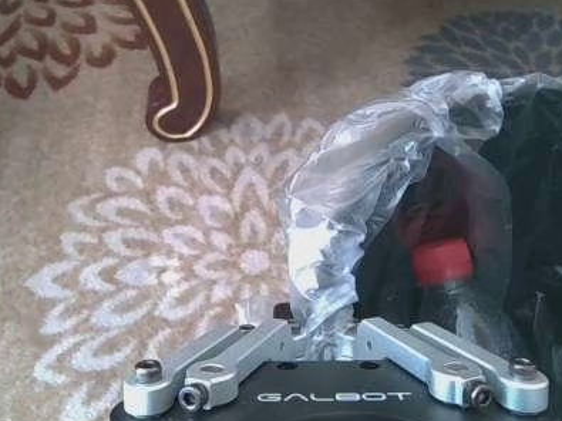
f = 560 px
How much more remote from the camera is point (53, 224) than the liner near (377, 184)?
Options: 70.9 cm | 46.3 cm
46.3 cm
How far do you reckon the liner near (377, 184) is from point (225, 66)?
Options: 67.0 cm | 95.3 cm
67.0 cm
Looking at this photo, what's the depth of point (26, 411)?
Options: 84.1 cm | 50.6 cm | 139.6 cm | 30.5 cm
50.6 cm
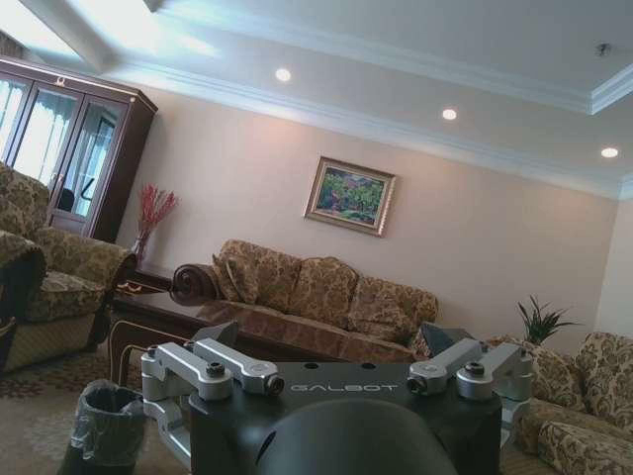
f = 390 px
How much more remote from the camera is point (600, 97) than the bin near (107, 425)?
Options: 257.3 cm | 64.6 cm | 162.3 cm | 102.4 cm
162.3 cm
How far do you reckon point (492, 176) is from the bin near (107, 425)?
Options: 85.0 cm | 385.3 cm | 181.0 cm
385.3 cm
Looking at this photo, what's the depth of point (595, 66)?
Options: 497.8 cm | 259.3 cm | 135.0 cm | 70.3 cm
259.3 cm
